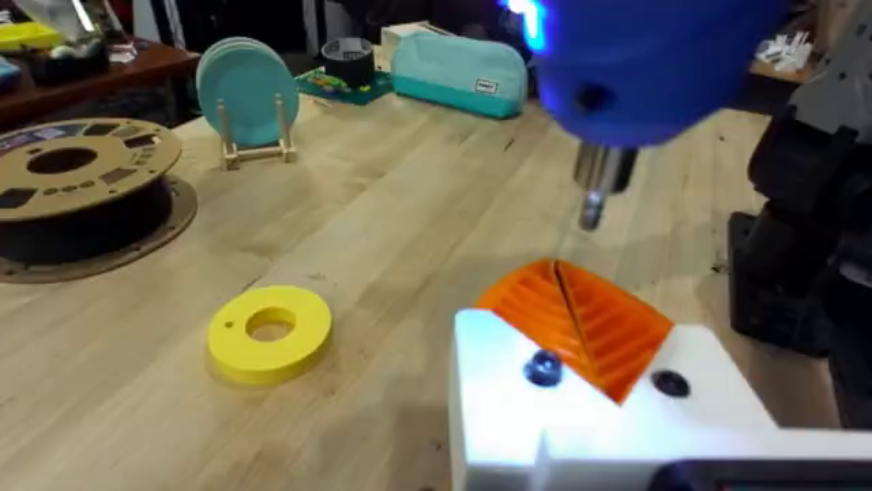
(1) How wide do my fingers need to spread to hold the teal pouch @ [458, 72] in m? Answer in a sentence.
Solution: From the image, the width of the teal pouch @ [458, 72] is estimated at 0.10 m.
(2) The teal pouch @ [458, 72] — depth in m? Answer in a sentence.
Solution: The depth of the teal pouch @ [458, 72] is 0.76 m.
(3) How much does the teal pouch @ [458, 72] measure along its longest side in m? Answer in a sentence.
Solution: The longest side of the teal pouch @ [458, 72] is approximately 0.22 m.
